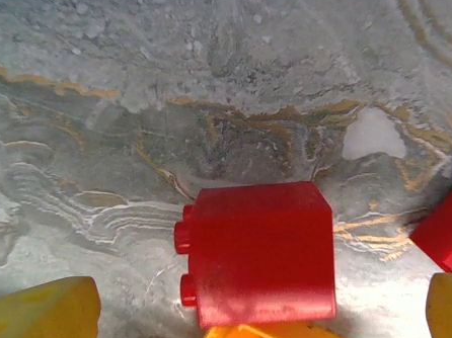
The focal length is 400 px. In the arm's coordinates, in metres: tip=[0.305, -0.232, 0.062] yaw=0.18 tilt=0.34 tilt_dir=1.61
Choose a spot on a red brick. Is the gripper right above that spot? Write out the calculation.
Red brick: at (260, 254)
Going straight down, the gripper lands at: (258, 274)
Gap right in the image ≈ 0.001 m
Gap up in the image ≈ 0.006 m
Image right, in the arm's axes = (cos(yaw), sin(yaw)) = (cos(0.18), sin(0.18)) = (0.984, 0.179)
Image up, in the arm's axes = (-sin(yaw), cos(yaw)) = (-0.179, 0.984)
Move = gap right · image right + gap up · image up = 0.001 · (0.984, 0.179) + 0.006 · (-0.179, 0.984) = (0.000, 0.006) m
New position = tip + move = (0.305, -0.232) + (0.000, 0.006) = (0.305, -0.226) m
Length of the move = √(0.000² + 0.006²) = 0.006 m
Lined up (within 0.02 m)? 0.006 < 0.02, so yes
